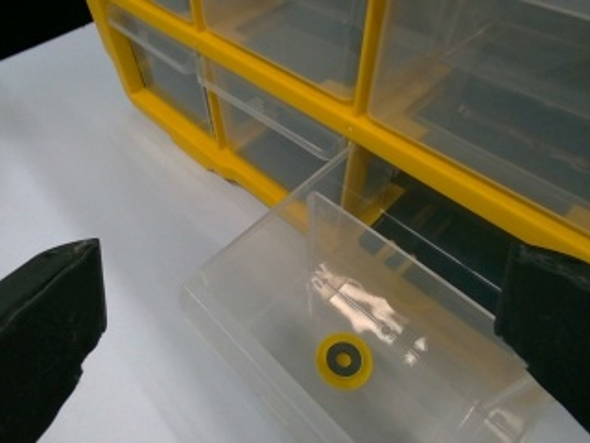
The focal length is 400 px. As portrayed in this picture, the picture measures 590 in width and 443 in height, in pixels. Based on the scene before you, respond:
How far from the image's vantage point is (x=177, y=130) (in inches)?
13.04

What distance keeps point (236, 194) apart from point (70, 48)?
324 millimetres

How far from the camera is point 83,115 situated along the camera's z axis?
382 millimetres

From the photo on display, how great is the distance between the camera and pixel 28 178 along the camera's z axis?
330mm

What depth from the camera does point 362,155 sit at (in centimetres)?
21.1

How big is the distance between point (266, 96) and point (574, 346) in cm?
18.6

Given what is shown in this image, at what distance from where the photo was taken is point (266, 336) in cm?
24.7

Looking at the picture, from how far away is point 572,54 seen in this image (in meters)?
0.119

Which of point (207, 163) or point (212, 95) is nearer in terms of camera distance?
point (212, 95)

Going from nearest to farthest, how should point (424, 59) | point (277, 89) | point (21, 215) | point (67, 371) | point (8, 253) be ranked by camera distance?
point (67, 371)
point (424, 59)
point (277, 89)
point (8, 253)
point (21, 215)

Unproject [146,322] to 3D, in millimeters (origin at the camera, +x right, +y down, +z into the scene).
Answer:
(-96, 65, 253)

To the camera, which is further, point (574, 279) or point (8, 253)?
point (8, 253)

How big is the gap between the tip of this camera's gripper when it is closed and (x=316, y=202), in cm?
8.4

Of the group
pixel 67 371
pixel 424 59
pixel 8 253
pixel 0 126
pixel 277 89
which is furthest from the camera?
pixel 0 126

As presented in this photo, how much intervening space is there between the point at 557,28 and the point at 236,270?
140 mm

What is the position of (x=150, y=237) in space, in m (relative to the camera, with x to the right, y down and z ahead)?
(-0.109, 0.012, 0.293)

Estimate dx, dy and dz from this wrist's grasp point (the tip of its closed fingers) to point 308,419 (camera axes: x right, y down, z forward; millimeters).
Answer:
(6, 57, 16)

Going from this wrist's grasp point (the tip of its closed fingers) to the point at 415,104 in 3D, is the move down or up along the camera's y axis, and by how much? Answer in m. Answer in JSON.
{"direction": "up", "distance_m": 0.054}

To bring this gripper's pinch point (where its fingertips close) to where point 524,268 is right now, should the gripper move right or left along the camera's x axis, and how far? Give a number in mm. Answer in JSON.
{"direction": "right", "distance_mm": 46}

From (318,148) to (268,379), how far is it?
0.392 ft

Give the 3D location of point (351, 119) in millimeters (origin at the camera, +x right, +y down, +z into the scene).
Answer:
(26, -48, 191)

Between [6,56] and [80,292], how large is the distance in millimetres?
575

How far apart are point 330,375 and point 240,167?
6.49 inches

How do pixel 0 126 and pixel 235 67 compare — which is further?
pixel 0 126

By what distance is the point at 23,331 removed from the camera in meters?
0.058

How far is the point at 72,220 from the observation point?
30.3 cm

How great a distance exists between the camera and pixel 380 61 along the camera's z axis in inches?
6.49
